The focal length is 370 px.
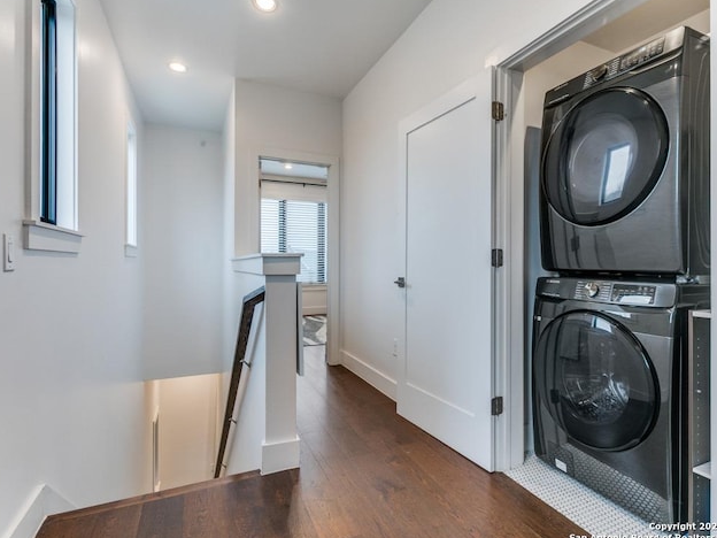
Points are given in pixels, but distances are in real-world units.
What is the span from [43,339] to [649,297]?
8.01 ft

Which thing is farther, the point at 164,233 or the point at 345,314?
the point at 164,233

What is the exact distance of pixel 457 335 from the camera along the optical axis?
6.71 feet

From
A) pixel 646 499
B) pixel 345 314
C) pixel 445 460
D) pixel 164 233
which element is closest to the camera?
pixel 646 499

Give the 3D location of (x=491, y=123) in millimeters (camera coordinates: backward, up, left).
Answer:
(-1819, 721, -658)

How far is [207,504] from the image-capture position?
1.59m

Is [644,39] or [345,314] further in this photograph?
[345,314]

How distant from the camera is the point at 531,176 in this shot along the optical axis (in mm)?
1997

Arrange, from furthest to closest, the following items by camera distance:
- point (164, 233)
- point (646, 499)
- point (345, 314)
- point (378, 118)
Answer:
1. point (164, 233)
2. point (345, 314)
3. point (378, 118)
4. point (646, 499)

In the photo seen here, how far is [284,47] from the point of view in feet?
9.46

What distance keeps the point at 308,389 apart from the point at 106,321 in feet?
5.11

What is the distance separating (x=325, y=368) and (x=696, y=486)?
2.79 m

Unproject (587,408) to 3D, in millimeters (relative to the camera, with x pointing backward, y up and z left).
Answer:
(-1648, -625, -1027)

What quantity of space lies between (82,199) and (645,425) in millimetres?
2916

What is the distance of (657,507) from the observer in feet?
4.52

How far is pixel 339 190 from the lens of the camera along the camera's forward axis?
3.75 metres

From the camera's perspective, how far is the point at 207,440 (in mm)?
5420

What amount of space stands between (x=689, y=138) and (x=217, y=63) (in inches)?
129

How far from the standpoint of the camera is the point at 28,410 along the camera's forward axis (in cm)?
135

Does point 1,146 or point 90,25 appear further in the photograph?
point 90,25

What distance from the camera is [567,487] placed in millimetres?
1692

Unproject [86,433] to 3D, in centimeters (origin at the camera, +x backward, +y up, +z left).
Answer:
(-202, -91, 149)

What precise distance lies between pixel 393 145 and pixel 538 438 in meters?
2.17
